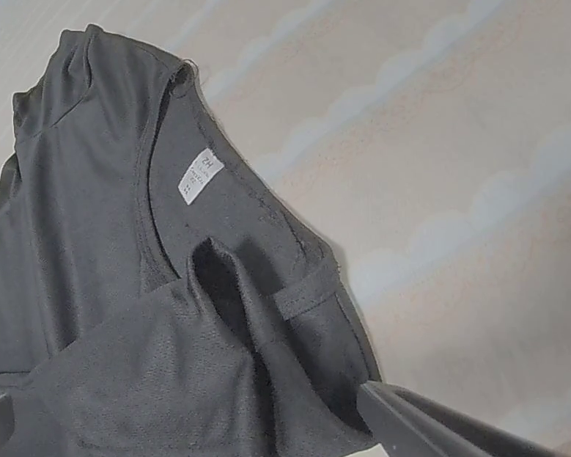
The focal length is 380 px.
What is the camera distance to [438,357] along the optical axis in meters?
0.140

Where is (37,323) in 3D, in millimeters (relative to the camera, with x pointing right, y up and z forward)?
(-191, -80, 254)

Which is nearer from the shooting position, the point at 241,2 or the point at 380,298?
the point at 380,298

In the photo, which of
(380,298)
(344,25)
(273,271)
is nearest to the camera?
(380,298)

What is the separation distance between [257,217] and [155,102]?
5.26 inches

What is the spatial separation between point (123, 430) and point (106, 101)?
0.252 m

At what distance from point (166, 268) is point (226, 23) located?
0.570ft

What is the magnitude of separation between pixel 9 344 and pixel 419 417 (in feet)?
1.094

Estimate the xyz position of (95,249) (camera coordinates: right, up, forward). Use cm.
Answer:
(-13.3, -1.6, 24.6)

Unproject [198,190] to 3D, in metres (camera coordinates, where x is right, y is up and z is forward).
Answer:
(-0.049, 0.021, 0.211)

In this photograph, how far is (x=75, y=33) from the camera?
36.3 cm

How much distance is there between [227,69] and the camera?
0.231m

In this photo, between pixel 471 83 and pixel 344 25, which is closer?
pixel 471 83

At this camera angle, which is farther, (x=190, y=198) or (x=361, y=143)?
(x=190, y=198)

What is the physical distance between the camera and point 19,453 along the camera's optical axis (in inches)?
8.63

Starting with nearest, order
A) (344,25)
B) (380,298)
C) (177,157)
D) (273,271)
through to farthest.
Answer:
(380,298)
(273,271)
(344,25)
(177,157)

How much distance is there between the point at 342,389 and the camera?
0.148 metres

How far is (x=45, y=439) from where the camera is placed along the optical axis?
0.210 metres

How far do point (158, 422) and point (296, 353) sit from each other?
0.251ft

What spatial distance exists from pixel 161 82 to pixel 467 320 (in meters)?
0.237

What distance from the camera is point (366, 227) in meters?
0.165

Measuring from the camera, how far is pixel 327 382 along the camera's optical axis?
0.493 ft

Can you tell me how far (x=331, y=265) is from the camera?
15.9 centimetres
